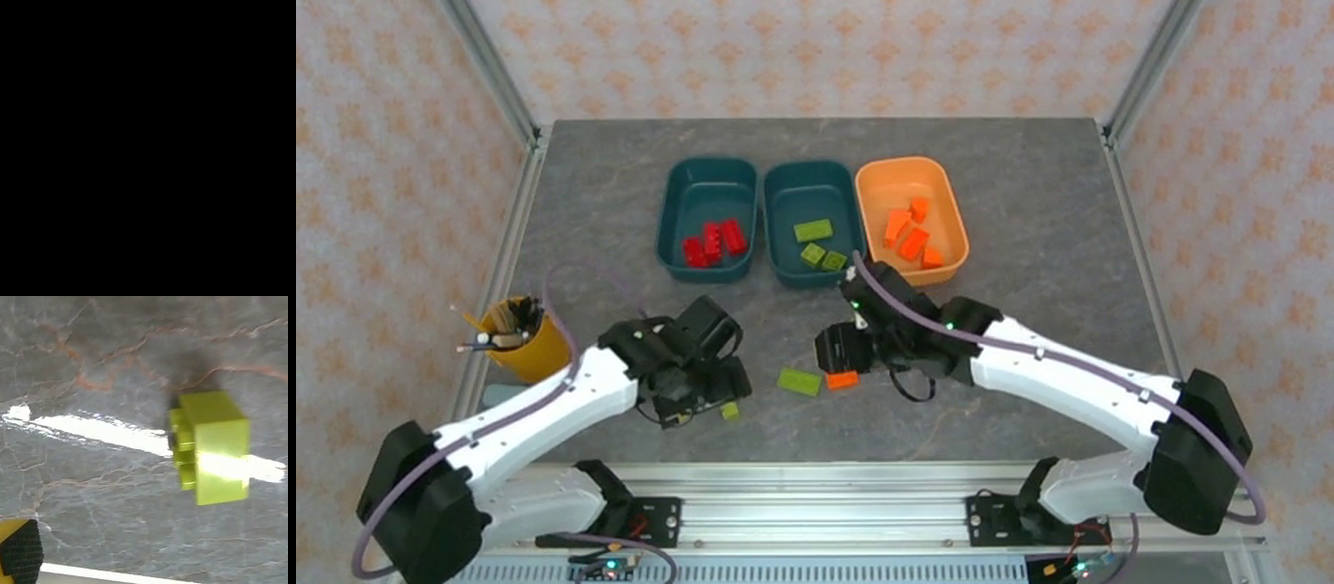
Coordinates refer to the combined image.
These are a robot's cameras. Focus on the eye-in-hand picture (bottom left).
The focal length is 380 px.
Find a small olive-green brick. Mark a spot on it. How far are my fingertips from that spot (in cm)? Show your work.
Where the fingertips would meet: at (188, 538), depth ≈ 9.4 cm
Small olive-green brick: at (208, 445), depth ≈ 12.8 cm
Ahead = object depth - fingertip depth = 12.8 - 9.4 = 3.4 cm
Right of the fingertips ≈ 0.7 cm
Down from the fingertips ≈ -1.9 cm
Straight-line distance = sqrt(ahead^2 + right^2 + down^2) = sqrt(3.4^2 + 0.7^2 + (-1.9)^2) = 4.0 cm
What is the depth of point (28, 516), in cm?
15.9
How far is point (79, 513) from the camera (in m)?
0.163
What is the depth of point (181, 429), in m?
0.137
